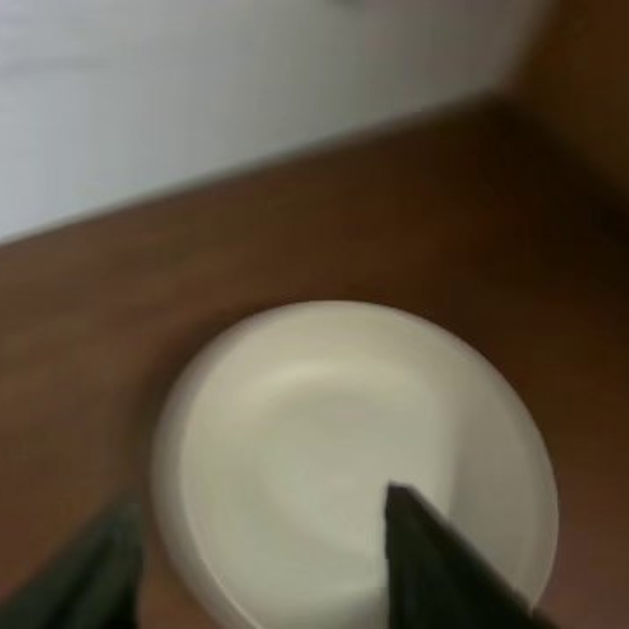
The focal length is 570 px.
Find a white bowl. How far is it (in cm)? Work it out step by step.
Position in the image: (336, 400)
Endpoints: (154, 465), (549, 465)
Size in pixels = 549 - 154 = 395 px
Physical size ≈ 24.7 cm
Distance from the camera = focal length · physical size / size in pixels = 570 · 24.7 / 395 = 35.6 cm
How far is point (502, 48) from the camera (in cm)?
52.7
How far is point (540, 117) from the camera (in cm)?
53.9
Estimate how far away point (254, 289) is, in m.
0.42
